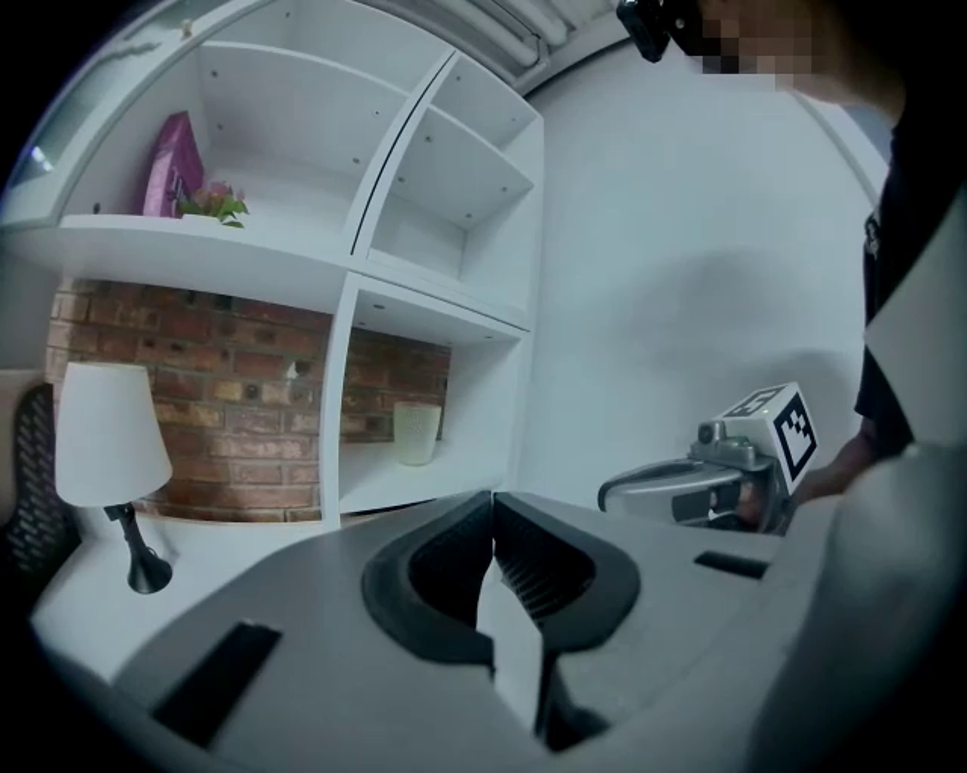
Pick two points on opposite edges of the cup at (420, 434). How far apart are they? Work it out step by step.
Actual span ≈ 6.9 cm
Opposite edges: (393, 434), (437, 434)
Apparent span = 437 - 393 = 44 px
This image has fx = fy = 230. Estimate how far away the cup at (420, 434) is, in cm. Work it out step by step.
Depth = focal length * actual span / apparent span = 230 * 6.9 / 44 = 36.1 cm
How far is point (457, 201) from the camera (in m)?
0.448
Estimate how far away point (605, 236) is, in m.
0.479
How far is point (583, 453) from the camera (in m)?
0.488
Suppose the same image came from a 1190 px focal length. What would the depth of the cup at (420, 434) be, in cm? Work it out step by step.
Depth = focal length * actual span / apparent span = 1190 * 6.9 / 44 = 186.6 cm
